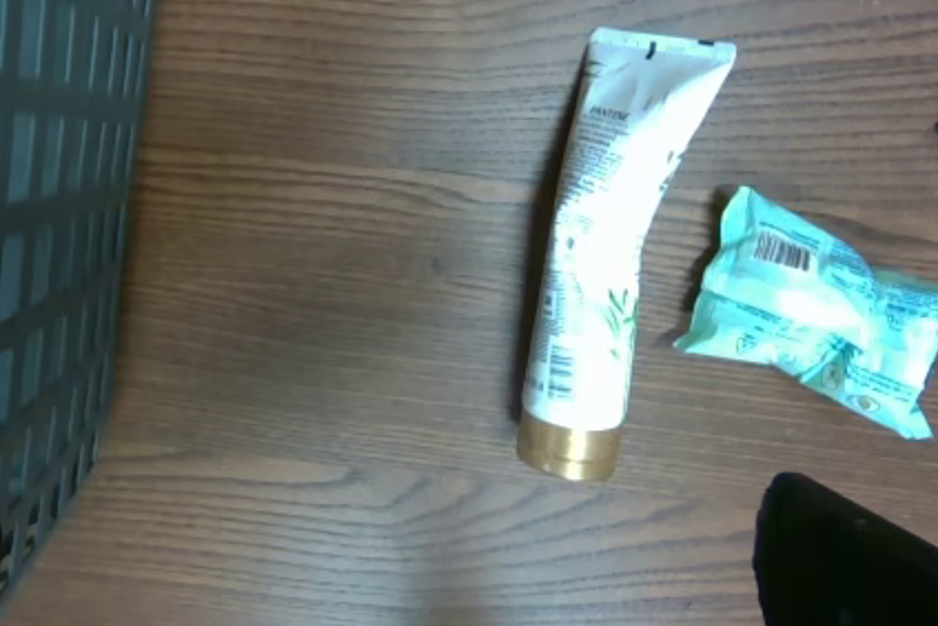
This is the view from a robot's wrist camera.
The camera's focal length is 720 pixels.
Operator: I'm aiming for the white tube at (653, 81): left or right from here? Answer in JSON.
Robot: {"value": "right"}
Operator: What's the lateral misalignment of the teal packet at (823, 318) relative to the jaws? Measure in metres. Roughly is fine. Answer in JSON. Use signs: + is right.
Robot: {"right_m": 0.21}
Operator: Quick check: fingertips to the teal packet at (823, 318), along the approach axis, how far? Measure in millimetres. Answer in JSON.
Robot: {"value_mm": 206}
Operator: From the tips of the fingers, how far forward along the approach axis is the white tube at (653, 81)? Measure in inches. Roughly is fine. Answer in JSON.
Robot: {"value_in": 9}
